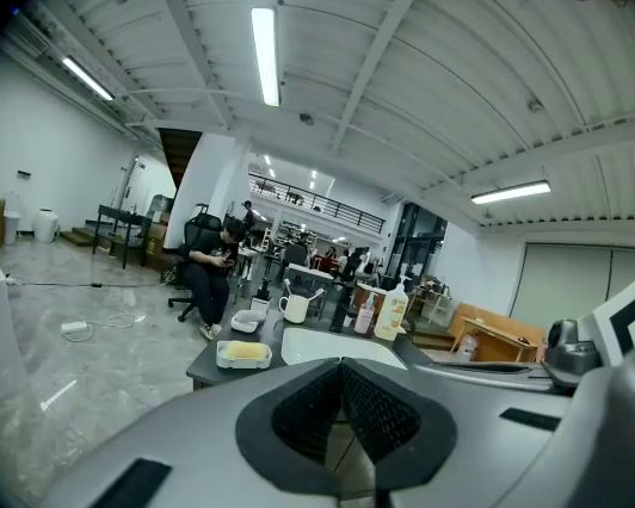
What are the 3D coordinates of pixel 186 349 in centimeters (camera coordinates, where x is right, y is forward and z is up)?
(-111.4, 123.6, -76.8)

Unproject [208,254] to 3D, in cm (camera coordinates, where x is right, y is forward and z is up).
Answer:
(-119.3, 185.6, 0.9)

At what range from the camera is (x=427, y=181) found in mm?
2817

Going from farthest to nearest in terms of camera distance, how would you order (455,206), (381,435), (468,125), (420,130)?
1. (455,206)
2. (420,130)
3. (468,125)
4. (381,435)

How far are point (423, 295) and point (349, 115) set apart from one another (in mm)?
4264

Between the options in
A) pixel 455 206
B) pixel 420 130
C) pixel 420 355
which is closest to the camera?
pixel 420 355

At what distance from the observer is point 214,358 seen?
345 millimetres

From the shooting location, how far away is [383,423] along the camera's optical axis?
55mm

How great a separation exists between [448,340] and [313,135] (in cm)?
460.0

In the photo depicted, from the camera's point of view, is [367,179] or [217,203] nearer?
[217,203]

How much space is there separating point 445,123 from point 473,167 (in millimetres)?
884

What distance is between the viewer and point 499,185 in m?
1.830

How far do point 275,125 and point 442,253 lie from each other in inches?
194.02

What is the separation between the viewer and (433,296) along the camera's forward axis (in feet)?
12.472

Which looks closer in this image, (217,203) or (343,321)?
(343,321)

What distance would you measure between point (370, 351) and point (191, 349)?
1.475 m

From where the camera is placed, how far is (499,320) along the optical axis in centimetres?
221.3

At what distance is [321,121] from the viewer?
7.593ft

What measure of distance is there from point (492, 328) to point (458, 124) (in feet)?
10.271

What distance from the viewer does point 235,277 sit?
285.8 centimetres

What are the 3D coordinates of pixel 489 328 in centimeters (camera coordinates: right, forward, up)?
(286.8, 207.1, -121.4)

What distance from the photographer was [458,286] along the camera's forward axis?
3.496m

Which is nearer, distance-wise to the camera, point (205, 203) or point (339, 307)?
point (339, 307)
